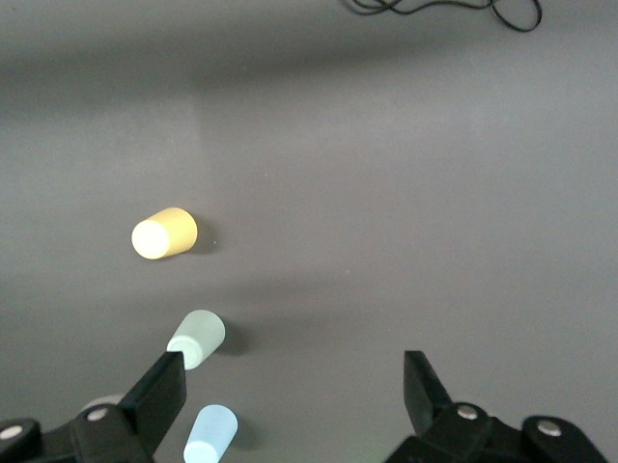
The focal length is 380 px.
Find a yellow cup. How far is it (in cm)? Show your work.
Position in the image: (168, 233)
Endpoints: (132, 244), (195, 223)
Size in pixels = sqrt((195 - 132)^2 + (244 - 223)^2) = 66 px
Actual size ≈ 10.3 cm
Distance = focal length * actual size / size in pixels = 380 * 10.3 / 66 = 59.3 cm
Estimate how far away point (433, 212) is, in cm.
58.9
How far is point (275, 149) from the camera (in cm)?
58.6
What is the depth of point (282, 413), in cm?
66.7
